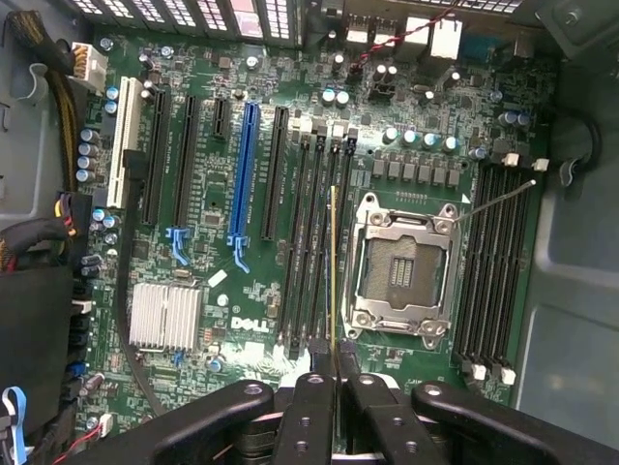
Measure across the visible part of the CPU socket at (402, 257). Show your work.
True size ≈ 8.3 cm
Opposite edges: (392, 331), (409, 212)
Apparent size = sqrt((409 - 392)^2 + (331 - 212)^2) = 120 px
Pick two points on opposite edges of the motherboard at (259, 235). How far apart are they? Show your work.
True size ≈ 30.4 cm
Opposite edges: (91, 228), (532, 248)
Apparent size = sqrt((532 - 91)^2 + (248 - 228)^2) = 441 px
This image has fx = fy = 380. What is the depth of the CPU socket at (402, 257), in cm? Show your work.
Distance from the camera = focal length * true size / apparent size = 380 * 8.3 / 120 = 26.3 cm
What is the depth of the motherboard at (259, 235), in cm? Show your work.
Distance from the camera = focal length * true size / apparent size = 380 * 30.4 / 441 = 26.2 cm
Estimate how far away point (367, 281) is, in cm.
26.4
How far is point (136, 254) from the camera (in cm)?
26.4
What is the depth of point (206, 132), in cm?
26.2
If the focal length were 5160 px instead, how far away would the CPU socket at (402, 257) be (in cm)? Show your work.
Distance from the camera = focal length * true size / apparent size = 5160 * 8.3 / 120 = 356.9 cm
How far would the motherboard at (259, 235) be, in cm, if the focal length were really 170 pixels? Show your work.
Distance from the camera = focal length * true size / apparent size = 170 * 30.4 / 441 = 11.7 cm
